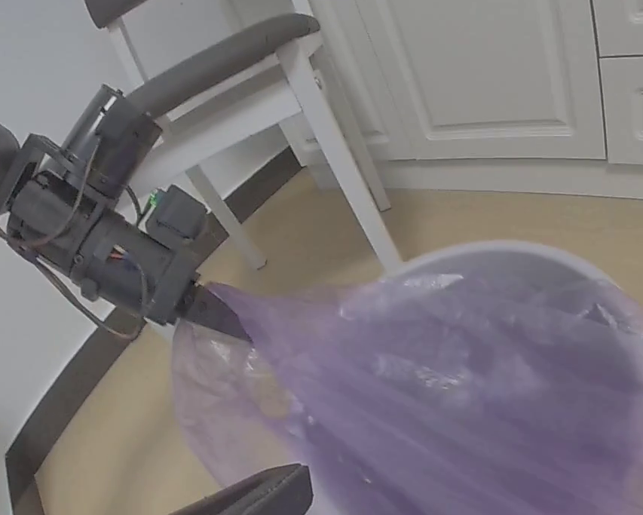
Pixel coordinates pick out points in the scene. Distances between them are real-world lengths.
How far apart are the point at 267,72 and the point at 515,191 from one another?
20.76 inches

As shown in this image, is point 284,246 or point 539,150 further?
point 284,246

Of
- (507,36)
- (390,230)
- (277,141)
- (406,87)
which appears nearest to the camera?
(507,36)

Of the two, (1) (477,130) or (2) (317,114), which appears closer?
(2) (317,114)

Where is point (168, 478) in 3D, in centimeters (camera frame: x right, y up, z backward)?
(-27.8, -35.1, -62.1)

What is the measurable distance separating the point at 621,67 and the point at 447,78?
29.7 cm

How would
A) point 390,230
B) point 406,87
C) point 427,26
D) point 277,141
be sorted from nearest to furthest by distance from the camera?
point 427,26, point 406,87, point 390,230, point 277,141

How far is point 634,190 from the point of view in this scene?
0.507 m

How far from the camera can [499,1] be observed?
0.471 metres

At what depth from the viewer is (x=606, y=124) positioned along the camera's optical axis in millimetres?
470

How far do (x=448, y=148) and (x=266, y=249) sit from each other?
522 millimetres

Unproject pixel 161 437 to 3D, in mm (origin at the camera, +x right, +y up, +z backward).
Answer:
(-313, -316, -707)

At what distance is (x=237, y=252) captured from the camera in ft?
3.619

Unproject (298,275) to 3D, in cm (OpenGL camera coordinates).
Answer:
(-4.8, -3.8, -86.3)

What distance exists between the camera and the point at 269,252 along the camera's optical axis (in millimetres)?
1010

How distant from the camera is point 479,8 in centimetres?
50.1

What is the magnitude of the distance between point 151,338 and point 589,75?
1096 millimetres

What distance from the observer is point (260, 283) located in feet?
3.012

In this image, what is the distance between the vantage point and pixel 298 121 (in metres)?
0.990

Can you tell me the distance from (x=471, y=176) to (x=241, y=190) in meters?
0.722

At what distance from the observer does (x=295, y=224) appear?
1054 millimetres

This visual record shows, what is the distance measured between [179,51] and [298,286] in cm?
76.1
